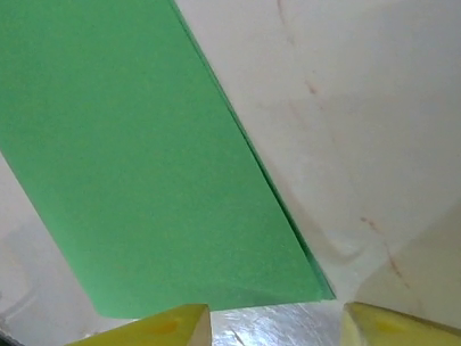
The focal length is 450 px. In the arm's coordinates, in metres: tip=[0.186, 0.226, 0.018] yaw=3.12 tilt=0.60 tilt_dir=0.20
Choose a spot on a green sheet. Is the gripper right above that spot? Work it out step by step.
Green sheet: pixel (41, 0)
Where the gripper would land: (297, 300)
Error right in the image ≈ -0.068 m
Error up in the image ≈ 0.057 m
Image right, in the arm's axes = (cos(yaw), sin(yaw)) = (cos(3.12), sin(3.12)) = (-1.000, 0.022)
Image up, in the arm's axes = (-sin(yaw), cos(yaw)) = (-0.022, -1.000)
Move = error right × image right + error up × image up = -0.068 × (-1.000, 0.022) + 0.057 × (-0.022, -1.000) = (0.067, -0.058) m
Target = tip + move = (0.186, 0.226) + (0.067, -0.058) = (0.253, 0.168) m
Distance to move = √(0.067² + (-0.058)²) = 0.089 m
Lined up (within 0.02 m)? 0.089 ≥ 0.02, so no
